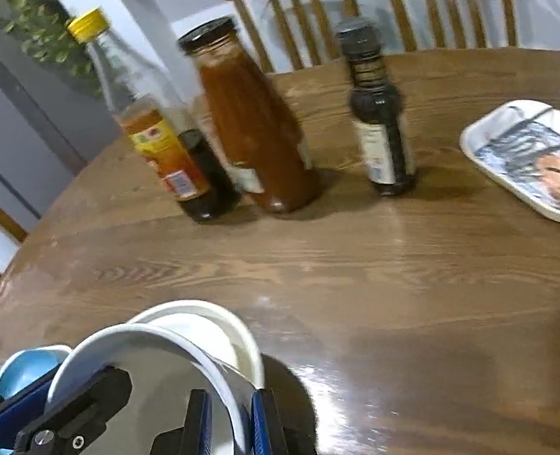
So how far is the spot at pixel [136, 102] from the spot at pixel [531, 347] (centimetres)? It's about 36.0 centimetres.
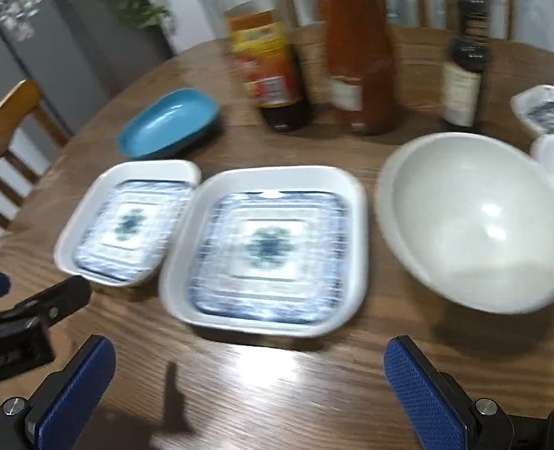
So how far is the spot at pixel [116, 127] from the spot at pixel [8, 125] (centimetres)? It's about 34.2 centimetres.
